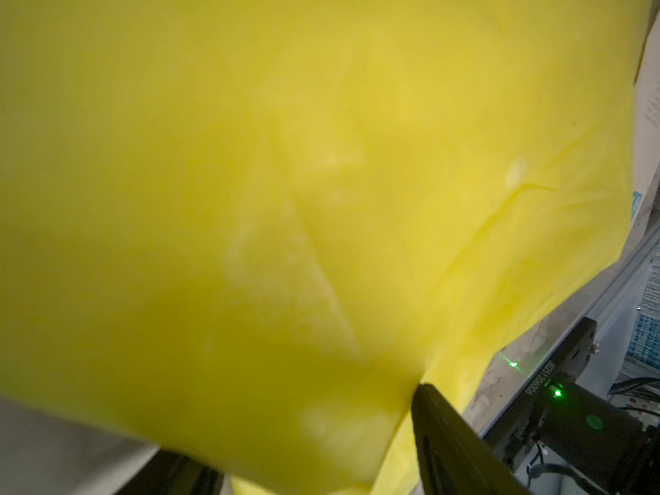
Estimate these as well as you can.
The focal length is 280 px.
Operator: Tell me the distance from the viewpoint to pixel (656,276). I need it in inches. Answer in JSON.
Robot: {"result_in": 15.9}
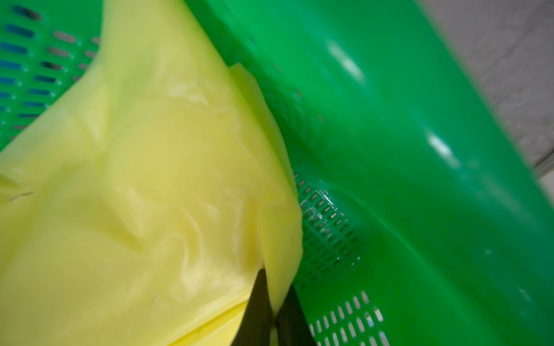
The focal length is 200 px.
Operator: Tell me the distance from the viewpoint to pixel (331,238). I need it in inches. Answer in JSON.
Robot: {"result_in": 6.2}
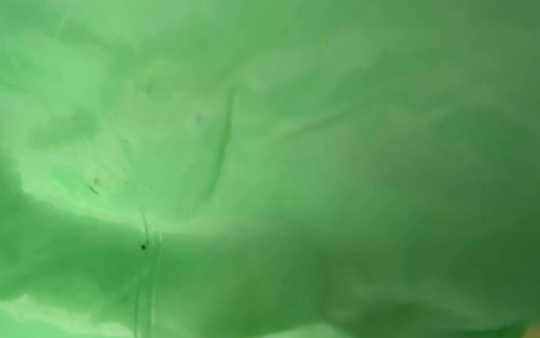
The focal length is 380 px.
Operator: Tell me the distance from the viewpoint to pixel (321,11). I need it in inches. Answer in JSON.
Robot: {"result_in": 3.5}
